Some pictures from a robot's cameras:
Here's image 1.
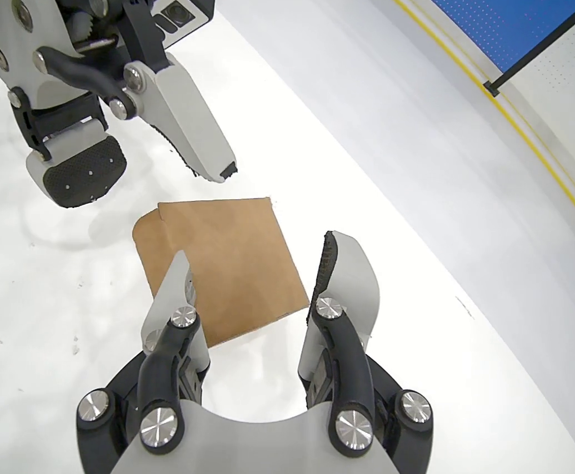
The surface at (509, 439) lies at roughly 29.0 cm from the camera.
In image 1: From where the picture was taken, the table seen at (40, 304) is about 18.9 cm away.
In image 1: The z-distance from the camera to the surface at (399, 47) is 173.5 cm.
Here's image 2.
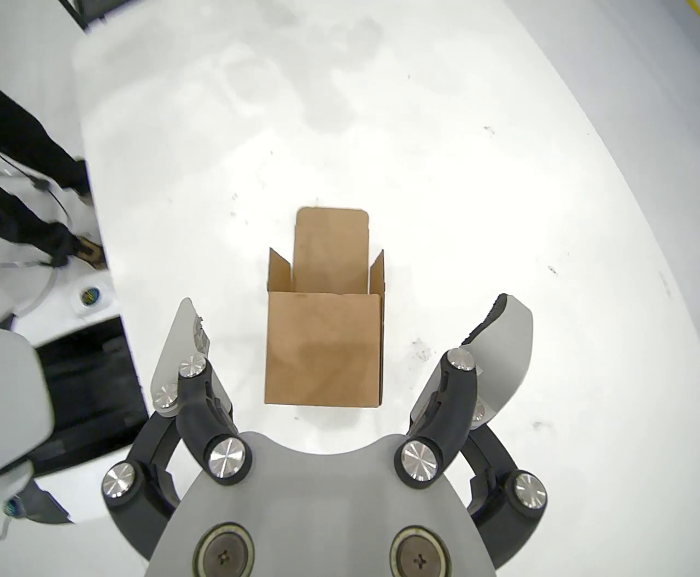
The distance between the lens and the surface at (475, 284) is 27.1 cm.
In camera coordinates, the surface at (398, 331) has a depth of 26.8 cm.
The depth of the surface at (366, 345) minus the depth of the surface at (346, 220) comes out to -8.6 cm.
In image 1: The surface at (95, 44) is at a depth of 9.8 cm.
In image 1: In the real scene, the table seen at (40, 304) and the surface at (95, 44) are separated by 19.9 cm, point to point.
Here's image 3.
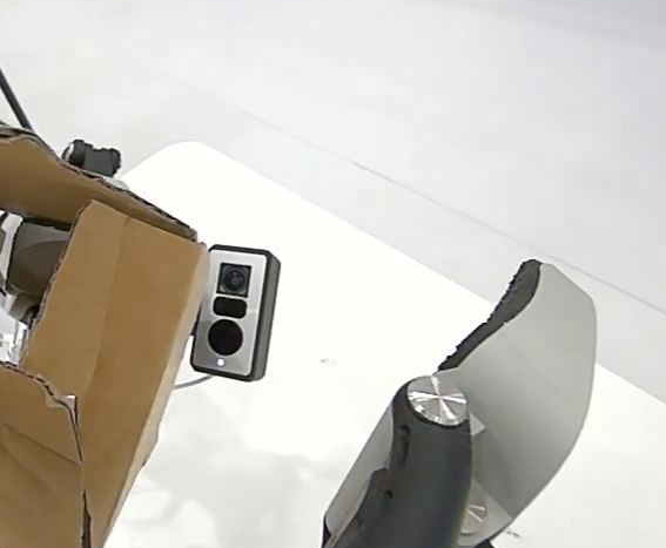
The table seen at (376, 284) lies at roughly 55.7 cm from the camera.
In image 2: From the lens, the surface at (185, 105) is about 31.6 cm away.
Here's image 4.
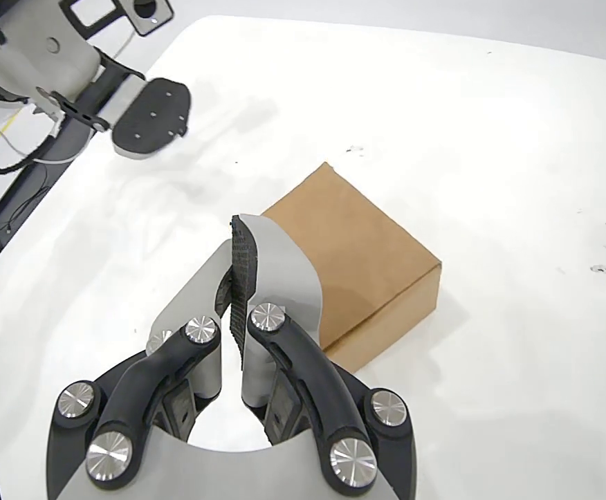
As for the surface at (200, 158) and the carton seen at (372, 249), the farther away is the surface at (200, 158).
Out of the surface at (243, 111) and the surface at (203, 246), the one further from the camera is the surface at (243, 111).
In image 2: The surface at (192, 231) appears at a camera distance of 29.3 cm.
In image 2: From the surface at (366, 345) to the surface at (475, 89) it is 33.9 cm.
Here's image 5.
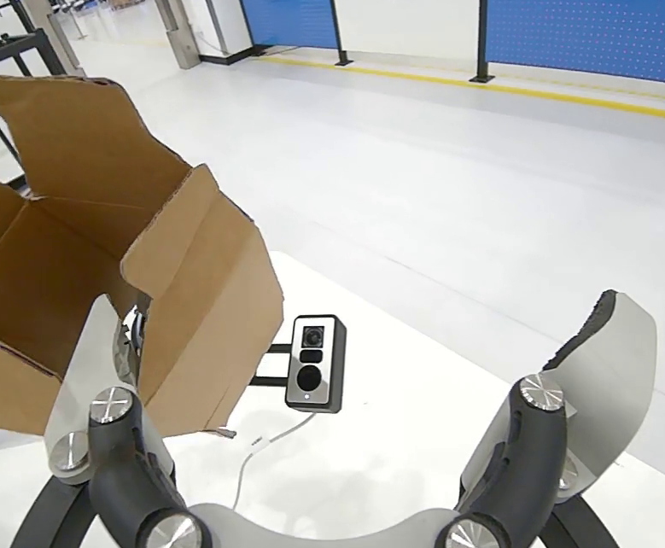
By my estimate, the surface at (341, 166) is 222.5 cm from the camera.
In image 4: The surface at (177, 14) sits 177.5 cm from the camera.
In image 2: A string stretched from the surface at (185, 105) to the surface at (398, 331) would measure 37.0 cm.
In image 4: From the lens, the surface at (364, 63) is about 31.5 cm away.
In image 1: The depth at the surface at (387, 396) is 7.0 cm.
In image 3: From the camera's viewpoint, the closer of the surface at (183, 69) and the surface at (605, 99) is the surface at (605, 99).
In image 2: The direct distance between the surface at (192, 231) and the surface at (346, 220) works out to 17.0 cm.
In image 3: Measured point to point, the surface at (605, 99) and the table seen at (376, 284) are 133.9 cm apart.
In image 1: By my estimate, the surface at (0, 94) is 23.0 cm from the camera.
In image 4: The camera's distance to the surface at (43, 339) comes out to 32.8 cm.
